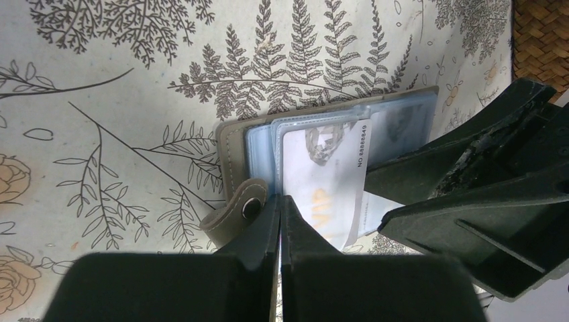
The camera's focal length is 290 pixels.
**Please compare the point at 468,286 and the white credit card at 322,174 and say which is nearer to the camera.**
the point at 468,286

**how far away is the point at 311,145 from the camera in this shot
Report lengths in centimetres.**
15 centimetres

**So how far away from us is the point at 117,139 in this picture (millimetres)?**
104 millimetres

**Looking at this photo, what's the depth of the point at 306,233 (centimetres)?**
9 centimetres

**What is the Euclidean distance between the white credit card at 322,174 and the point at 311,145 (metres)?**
0.02 metres

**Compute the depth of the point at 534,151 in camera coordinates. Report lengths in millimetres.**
163 millimetres

